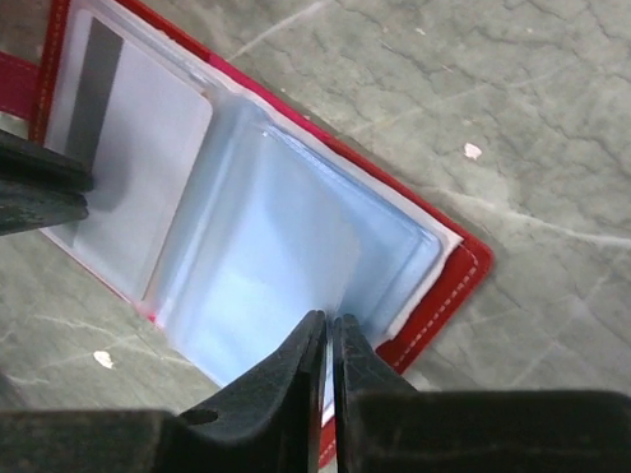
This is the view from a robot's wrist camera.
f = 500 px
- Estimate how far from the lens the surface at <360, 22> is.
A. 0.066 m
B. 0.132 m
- B.
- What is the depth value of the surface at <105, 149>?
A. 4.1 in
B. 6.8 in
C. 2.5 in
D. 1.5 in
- B.
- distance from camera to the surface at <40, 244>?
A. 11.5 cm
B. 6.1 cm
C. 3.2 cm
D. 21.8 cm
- D.
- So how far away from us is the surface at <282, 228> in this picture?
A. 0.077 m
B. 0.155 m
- B.
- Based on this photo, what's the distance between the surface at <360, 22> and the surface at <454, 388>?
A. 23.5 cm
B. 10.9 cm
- B.
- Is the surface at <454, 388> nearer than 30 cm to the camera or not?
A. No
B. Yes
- B.
